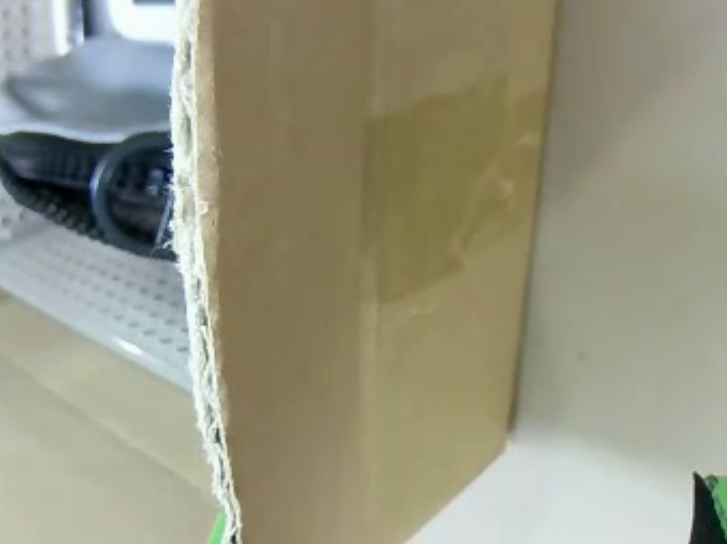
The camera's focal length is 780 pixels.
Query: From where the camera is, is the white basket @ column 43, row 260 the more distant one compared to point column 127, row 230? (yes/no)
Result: yes
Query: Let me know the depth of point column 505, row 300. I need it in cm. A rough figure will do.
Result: 28 centimetres
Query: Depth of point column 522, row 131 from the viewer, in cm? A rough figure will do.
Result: 25 centimetres
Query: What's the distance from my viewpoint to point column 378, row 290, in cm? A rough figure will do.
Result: 20 centimetres
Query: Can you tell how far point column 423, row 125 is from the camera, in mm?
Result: 198 millimetres
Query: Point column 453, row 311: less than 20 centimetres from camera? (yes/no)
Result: no
